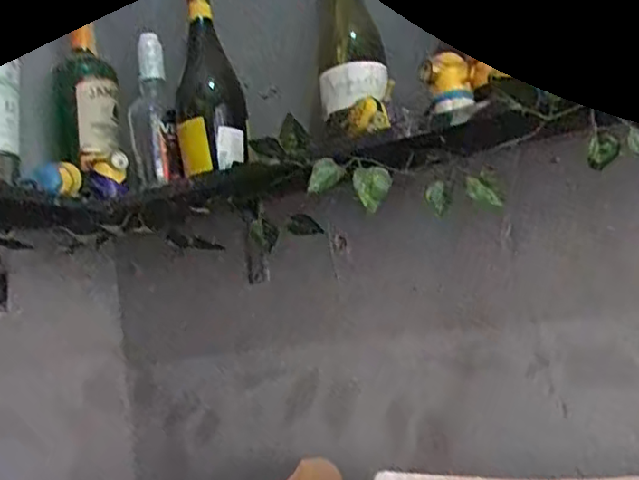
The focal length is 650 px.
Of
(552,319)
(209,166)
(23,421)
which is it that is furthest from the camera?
(23,421)

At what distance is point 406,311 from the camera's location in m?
0.788

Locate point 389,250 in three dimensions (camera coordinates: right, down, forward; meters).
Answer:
(0.084, 0.012, 0.779)

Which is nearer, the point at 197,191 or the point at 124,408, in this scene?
the point at 197,191

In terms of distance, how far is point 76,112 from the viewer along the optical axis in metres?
0.929

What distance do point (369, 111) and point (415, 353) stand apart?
0.988ft

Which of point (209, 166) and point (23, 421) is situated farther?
point (23, 421)

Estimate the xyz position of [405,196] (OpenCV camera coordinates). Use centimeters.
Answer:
(9.9, -5.0, 74.3)

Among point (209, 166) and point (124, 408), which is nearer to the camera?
point (209, 166)

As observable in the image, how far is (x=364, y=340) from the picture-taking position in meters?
0.818

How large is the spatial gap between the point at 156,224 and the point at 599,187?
0.548 m

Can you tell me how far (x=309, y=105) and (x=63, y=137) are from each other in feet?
1.161

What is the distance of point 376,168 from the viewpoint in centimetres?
63.1

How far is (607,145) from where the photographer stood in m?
0.555

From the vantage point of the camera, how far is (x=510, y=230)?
0.722 m

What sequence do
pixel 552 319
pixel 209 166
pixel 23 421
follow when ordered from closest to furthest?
pixel 552 319, pixel 209 166, pixel 23 421

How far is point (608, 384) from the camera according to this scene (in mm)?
701

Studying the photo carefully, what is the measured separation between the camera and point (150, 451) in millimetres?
1042

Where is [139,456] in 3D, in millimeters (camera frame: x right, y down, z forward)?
(-287, 345, 1039)

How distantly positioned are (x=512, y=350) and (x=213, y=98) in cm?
47.9

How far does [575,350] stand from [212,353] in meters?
0.478

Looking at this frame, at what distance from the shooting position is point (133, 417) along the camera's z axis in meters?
1.022

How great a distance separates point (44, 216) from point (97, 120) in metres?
0.204
